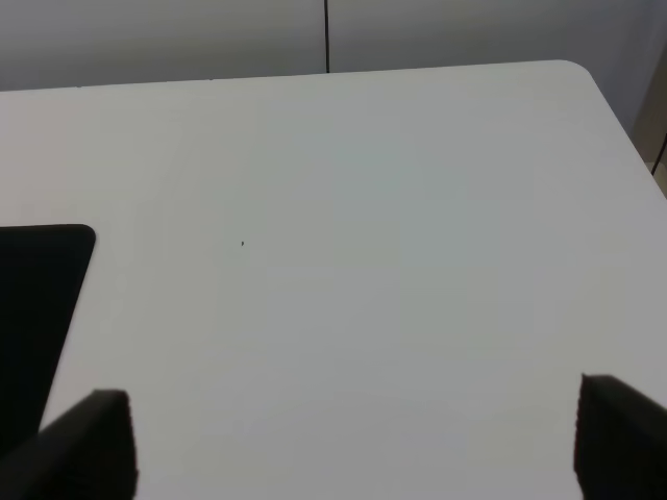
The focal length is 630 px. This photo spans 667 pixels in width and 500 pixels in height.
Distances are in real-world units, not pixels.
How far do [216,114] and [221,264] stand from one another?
0.189 metres

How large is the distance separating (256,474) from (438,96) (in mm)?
409

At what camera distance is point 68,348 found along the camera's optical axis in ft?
1.447

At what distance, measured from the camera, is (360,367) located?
43.2cm

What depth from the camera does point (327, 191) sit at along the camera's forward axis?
1.782 ft

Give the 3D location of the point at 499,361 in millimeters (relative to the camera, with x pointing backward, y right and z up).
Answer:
(-435, 112, -76)

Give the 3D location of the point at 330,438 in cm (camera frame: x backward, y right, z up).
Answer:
(-39.9, -0.3, -11.7)

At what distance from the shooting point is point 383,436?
39.9 centimetres

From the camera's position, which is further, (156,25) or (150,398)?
(156,25)

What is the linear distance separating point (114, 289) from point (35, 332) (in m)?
0.060

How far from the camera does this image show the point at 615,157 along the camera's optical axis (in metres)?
0.574

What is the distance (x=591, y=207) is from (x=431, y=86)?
0.677 feet

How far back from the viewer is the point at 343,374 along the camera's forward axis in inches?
16.85

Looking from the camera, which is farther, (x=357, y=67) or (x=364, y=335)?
(x=357, y=67)

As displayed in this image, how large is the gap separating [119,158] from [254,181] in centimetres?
12.6

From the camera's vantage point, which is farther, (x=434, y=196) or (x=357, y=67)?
(x=357, y=67)

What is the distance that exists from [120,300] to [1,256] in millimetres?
108

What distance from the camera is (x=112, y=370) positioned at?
1.412ft

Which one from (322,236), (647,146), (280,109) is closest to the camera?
(322,236)

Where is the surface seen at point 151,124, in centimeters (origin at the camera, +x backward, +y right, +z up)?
(-60.2, -17.4, 11.9)

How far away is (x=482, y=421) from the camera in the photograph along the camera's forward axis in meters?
0.407

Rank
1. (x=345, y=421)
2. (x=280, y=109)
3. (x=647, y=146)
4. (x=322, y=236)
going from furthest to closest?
(x=647, y=146), (x=280, y=109), (x=322, y=236), (x=345, y=421)

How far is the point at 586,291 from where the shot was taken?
0.476 m
